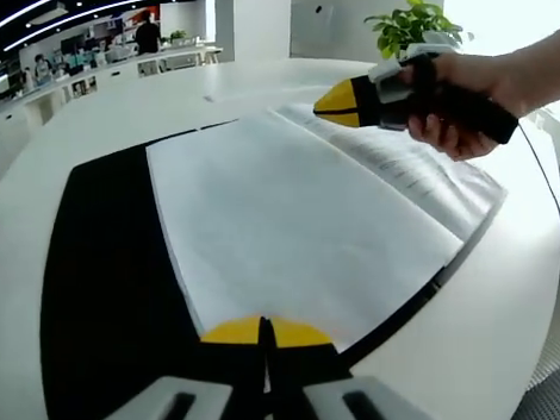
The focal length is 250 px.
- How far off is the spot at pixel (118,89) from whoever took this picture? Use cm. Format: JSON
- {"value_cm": 62.3}
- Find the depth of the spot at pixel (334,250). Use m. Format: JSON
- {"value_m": 0.158}
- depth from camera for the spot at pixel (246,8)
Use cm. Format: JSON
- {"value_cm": 202.5}
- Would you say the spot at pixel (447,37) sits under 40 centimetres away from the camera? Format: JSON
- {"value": true}
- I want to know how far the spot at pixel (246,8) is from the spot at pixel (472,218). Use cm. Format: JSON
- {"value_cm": 288.4}
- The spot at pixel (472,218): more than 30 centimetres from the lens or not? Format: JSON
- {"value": false}
